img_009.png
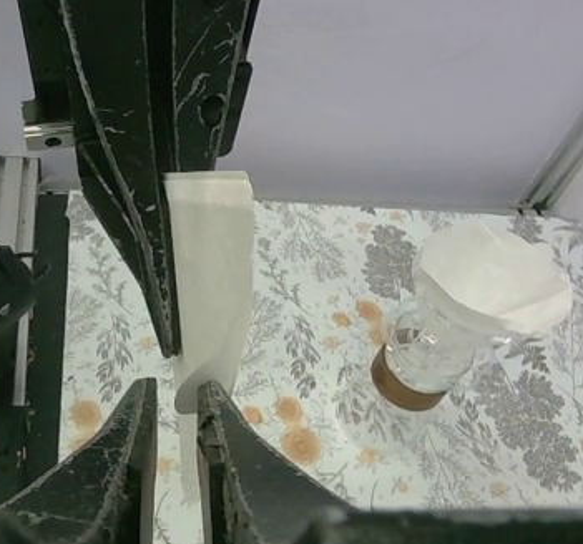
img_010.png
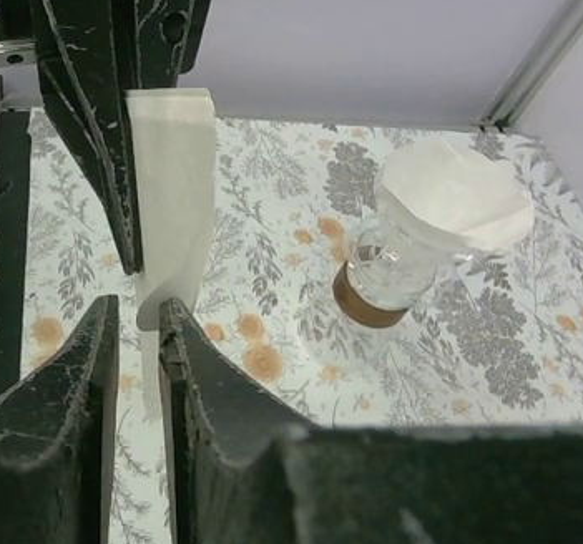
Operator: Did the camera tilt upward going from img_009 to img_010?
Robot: No.
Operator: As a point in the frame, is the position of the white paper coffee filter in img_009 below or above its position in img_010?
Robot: Below.
